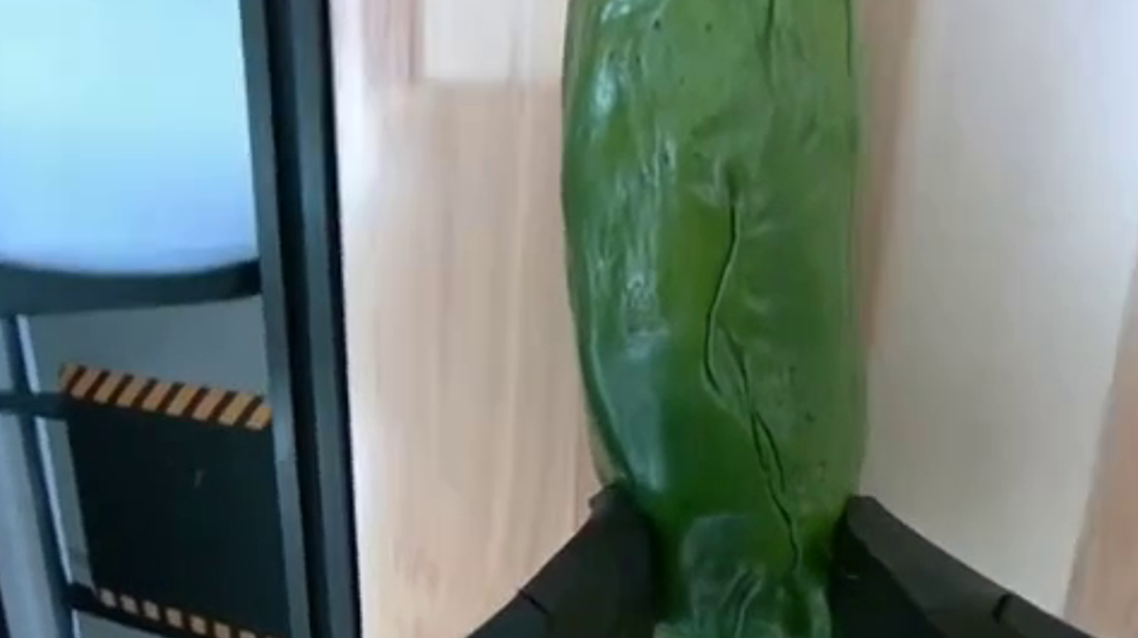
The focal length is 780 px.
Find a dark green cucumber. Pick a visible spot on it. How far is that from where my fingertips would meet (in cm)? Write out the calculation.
Where the fingertips would meet: at (741, 530), depth ≈ 10.9 cm
Dark green cucumber: at (711, 82), depth ≈ 8.4 cm
Forward = object depth - fingertip depth = 8.4 - 10.9 = -2.5 cm
Right of the fingertips ≈ -0.6 cm
Down from the fingertips ≈ -5.3 cm
Total distance = √(forward² + right² + down²) = √((-2.5)² + (-0.6)² + (-5.3)²) = 5.9 cm
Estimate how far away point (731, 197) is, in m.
0.086
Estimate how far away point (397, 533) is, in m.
0.165
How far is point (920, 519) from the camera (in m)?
0.126
